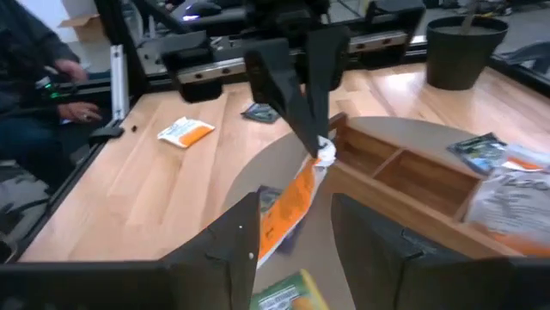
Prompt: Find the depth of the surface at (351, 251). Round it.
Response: 3 inches

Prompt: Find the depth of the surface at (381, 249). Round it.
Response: 3 inches

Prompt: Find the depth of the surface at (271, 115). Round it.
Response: 19 inches

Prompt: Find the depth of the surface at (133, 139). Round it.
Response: 18 inches

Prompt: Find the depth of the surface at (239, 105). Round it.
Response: 21 inches

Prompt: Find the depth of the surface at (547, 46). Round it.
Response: 20 inches

